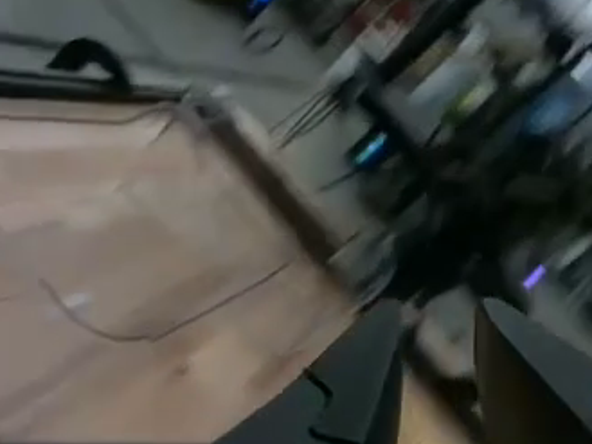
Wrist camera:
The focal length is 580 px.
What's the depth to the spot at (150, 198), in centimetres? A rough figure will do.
59 centimetres
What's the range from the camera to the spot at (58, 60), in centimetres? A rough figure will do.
66 centimetres
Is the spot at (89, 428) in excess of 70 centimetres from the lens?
no
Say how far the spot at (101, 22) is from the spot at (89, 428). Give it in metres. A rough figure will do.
3.09 metres
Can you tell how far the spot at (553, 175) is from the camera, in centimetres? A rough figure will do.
60 centimetres
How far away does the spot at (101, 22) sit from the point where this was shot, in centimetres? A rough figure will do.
312 centimetres
